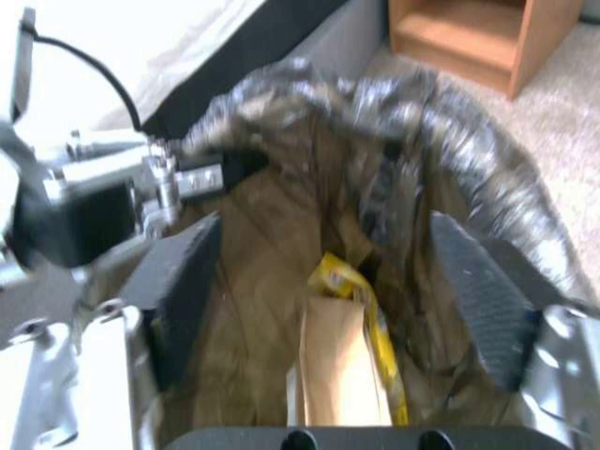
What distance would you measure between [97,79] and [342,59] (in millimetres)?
626

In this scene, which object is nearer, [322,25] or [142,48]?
[142,48]

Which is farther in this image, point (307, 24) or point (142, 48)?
point (307, 24)

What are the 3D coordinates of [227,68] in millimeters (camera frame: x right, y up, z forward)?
(-169, 268, 701)

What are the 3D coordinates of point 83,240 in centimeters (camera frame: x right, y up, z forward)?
(-10.5, -0.6, 14.7)

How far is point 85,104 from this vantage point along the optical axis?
0.559 meters

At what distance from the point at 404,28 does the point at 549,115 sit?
0.456 m

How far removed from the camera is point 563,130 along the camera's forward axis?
68.7 centimetres

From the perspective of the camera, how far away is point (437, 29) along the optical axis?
919 mm

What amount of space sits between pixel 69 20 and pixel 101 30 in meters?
0.045

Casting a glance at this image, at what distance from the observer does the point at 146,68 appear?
583 millimetres

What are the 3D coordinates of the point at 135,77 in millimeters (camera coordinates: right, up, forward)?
(-316, 209, 579)

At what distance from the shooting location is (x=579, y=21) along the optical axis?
2.743 feet

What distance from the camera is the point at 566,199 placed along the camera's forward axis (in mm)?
608

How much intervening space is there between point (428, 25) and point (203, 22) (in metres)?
0.693

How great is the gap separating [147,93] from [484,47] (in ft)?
2.775

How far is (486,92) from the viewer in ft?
2.690

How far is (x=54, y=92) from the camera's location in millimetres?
532

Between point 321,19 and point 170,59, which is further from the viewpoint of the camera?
point 321,19

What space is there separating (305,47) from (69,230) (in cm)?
76.5

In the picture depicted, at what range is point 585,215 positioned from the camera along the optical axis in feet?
1.901
